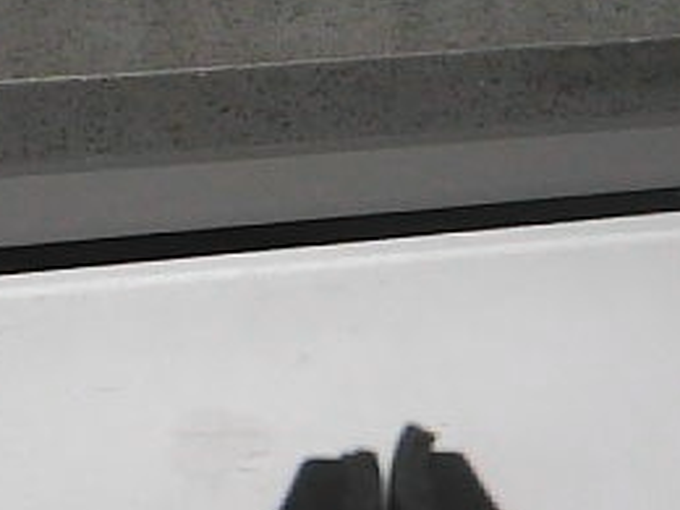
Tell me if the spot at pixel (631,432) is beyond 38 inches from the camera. no
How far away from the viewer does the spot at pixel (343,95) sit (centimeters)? 56 centimeters
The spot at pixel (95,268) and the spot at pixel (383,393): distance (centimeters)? 16 centimeters
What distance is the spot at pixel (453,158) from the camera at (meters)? 0.60 meters
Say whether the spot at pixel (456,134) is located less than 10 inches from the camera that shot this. no
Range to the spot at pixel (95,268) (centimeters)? 59 centimeters
